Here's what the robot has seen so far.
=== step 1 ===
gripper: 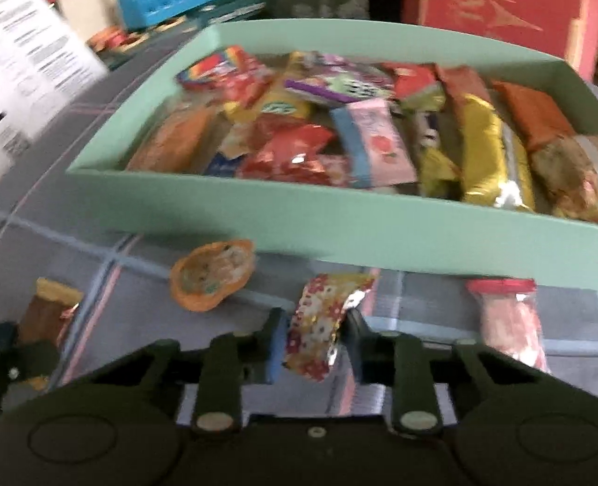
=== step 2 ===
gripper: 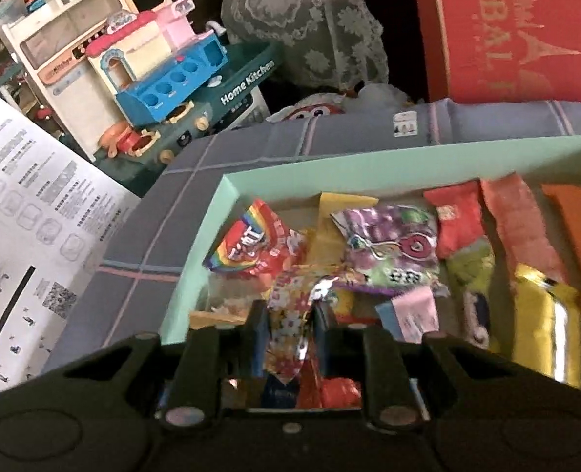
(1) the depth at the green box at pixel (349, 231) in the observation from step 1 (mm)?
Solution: 167 millimeters
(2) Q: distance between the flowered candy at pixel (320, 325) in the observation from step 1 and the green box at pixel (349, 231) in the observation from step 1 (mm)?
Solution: 57 millimeters
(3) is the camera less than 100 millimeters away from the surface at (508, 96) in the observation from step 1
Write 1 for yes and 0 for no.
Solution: 0
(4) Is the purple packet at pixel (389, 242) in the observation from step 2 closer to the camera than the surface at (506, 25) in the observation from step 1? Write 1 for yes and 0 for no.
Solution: 1
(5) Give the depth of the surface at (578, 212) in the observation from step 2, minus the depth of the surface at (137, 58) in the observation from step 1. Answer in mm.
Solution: -213 millimeters
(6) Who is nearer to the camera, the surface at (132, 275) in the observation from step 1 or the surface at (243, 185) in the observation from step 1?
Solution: the surface at (243, 185) in the observation from step 1
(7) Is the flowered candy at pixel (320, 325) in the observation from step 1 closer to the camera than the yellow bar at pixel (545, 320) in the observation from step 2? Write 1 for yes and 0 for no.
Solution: 1
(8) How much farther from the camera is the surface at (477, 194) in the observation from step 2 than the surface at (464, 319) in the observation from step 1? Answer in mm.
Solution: 112 millimeters
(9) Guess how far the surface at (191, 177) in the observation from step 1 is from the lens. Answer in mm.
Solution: 160 millimeters
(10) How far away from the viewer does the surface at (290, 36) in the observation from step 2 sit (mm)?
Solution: 859 millimeters
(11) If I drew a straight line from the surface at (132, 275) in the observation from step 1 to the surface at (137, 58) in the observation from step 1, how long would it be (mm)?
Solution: 405 millimeters
